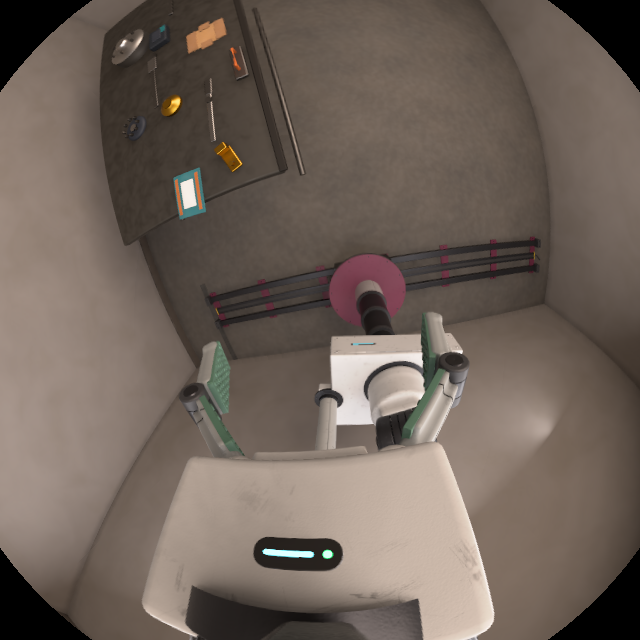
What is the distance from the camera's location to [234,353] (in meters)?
2.03

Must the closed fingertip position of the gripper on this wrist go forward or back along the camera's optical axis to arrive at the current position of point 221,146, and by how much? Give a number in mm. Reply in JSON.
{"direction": "forward", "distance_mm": 438}

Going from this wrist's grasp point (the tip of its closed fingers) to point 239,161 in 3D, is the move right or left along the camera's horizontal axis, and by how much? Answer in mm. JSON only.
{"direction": "left", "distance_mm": 275}

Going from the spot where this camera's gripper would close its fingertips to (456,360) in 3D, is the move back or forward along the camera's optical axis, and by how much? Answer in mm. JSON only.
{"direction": "back", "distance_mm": 61}

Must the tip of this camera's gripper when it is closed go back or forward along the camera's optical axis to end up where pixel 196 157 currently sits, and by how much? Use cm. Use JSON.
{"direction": "forward", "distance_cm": 49.2}

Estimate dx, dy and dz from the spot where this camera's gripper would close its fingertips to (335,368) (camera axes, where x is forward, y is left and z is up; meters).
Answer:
(0.477, -0.042, -0.117)

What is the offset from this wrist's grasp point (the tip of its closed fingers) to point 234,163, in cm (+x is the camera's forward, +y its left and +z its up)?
(48.4, 28.8, 54.3)

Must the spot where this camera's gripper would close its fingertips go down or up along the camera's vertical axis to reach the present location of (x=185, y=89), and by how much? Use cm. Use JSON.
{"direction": "up", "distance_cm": 91.9}

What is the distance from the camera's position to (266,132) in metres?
0.61

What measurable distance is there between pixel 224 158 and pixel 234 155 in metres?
0.04

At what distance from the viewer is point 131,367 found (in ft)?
4.33

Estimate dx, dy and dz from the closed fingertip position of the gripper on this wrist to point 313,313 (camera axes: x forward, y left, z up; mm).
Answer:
(1630, 49, 64)

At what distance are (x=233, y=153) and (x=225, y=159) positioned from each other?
0.117 ft

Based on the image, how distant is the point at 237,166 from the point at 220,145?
4.01 inches

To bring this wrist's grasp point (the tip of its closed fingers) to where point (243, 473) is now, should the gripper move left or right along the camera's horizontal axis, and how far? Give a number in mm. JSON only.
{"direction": "left", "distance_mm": 21}

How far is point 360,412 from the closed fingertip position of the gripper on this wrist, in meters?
0.64

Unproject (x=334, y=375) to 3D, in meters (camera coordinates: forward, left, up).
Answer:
(0.647, -0.040, -0.155)

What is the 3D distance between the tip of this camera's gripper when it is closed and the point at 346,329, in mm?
1686

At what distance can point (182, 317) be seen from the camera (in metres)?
1.91

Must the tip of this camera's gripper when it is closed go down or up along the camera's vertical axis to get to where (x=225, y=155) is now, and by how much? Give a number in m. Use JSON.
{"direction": "up", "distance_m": 0.587}
